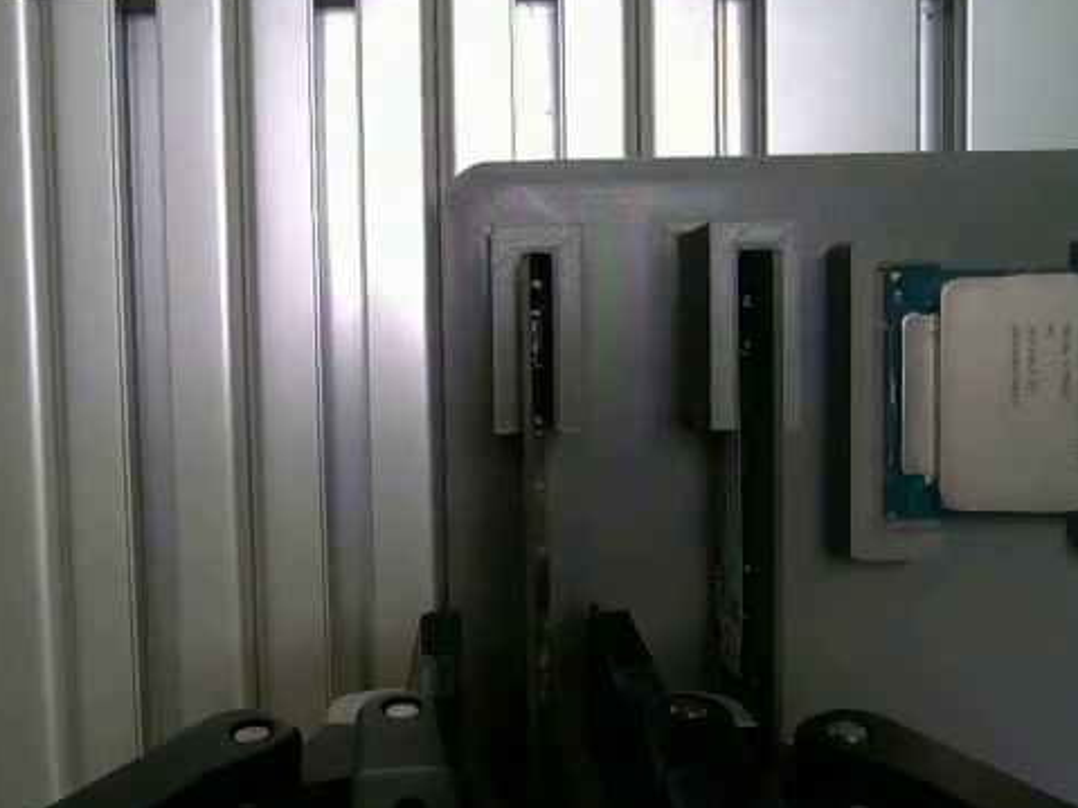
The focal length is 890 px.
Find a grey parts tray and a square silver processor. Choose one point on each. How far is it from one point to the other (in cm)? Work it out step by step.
Grey parts tray: at (1018, 647), depth ≈ 17.0 cm
Square silver processor: at (1047, 354), depth ≈ 15.4 cm
Gap across the image ≈ 5.6 cm
Depth gap = 17.0 − 15.4 = 1.6 cm
Distance = √(gap across the image² + depth gap²) = √(5.6² + 1.6²) = 5.8 cm
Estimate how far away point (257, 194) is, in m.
0.176
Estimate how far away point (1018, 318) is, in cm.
15.4
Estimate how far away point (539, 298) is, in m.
0.149
